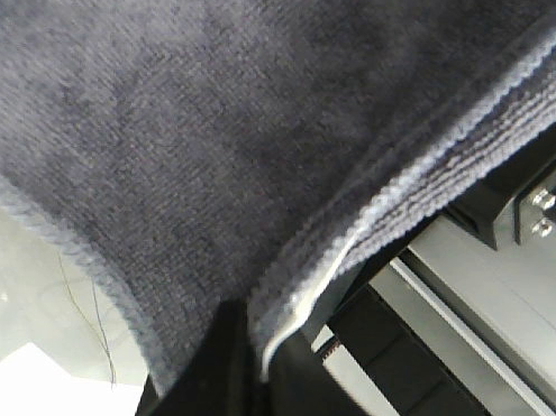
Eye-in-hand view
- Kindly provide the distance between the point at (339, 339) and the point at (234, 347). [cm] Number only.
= 27
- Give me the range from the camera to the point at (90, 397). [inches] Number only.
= 32
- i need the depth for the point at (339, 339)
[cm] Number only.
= 36
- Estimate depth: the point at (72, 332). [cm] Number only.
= 80
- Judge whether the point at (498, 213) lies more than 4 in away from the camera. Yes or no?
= Yes.
